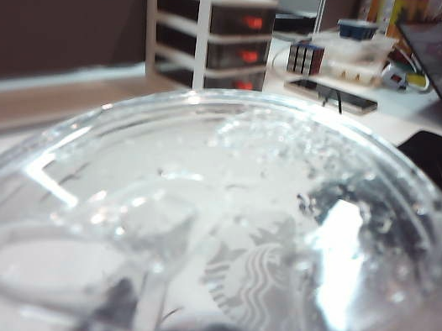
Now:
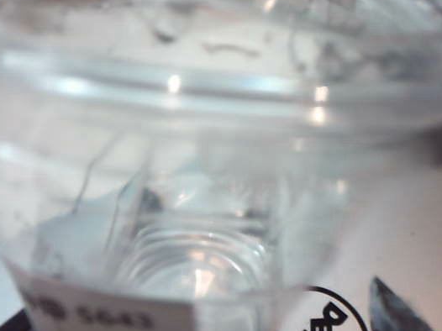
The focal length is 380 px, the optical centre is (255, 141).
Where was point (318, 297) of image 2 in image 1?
out of view
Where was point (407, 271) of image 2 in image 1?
out of view
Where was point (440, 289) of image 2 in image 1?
out of view
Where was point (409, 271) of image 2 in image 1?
out of view
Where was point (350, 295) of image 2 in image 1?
out of view
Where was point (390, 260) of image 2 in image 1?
out of view
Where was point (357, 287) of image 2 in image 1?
out of view
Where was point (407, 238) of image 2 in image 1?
out of view
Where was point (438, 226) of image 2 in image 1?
out of view
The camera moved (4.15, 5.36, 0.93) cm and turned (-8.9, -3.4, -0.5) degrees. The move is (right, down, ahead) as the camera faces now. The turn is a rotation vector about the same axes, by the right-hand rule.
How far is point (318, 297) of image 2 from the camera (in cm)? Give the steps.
Match in image 1: out of view, so can't triangulate
Depth by eye ~ 15.7 cm
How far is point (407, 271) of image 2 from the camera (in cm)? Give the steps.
Match in image 1: out of view, so can't triangulate
Depth by eye ~ 17.4 cm
